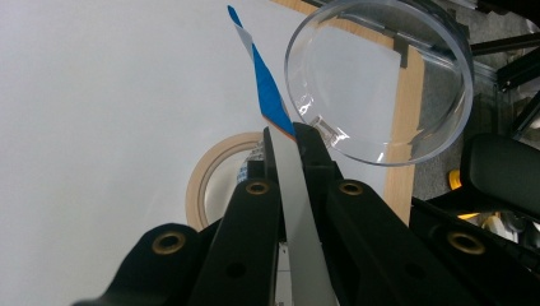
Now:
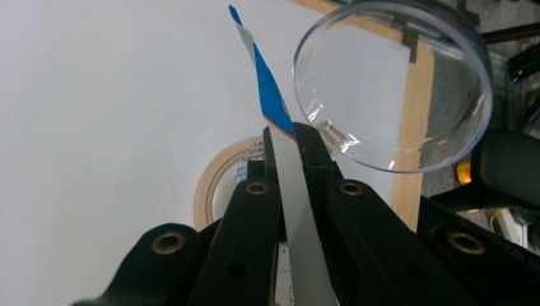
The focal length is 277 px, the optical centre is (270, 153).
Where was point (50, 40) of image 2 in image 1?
[45, 38]
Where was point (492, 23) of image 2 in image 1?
[481, 35]
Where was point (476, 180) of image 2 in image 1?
[466, 183]
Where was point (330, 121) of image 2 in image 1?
[321, 116]
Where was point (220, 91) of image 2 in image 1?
[215, 91]
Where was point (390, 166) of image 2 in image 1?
[379, 158]
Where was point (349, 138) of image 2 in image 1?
[339, 132]
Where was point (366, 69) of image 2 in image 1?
[358, 73]
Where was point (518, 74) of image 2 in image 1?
[507, 84]
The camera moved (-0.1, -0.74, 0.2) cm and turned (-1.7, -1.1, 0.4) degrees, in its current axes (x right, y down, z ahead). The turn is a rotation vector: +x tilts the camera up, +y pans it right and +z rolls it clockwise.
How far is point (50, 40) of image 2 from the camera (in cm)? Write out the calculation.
Match in image 1: (45, 38)
Lens distortion: small
Corrected for the turn = (45, 38) rotated by (1.7, 1.1, -0.4) degrees = (50, 32)
Parallax in y = 32 - 40 = -8 px, too small to triangulate
Estimated depth ≈ 24.3 cm
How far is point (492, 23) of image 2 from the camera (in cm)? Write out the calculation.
Match in image 1: (481, 35)
Lens distortion: small
Corrected for the turn = (481, 35) rotated by (1.7, 1.1, -0.4) degrees = (492, 22)
Parallax in y = 22 - 23 = -1 px, too small to triangulate
Estimated depth ≈ 131.1 cm
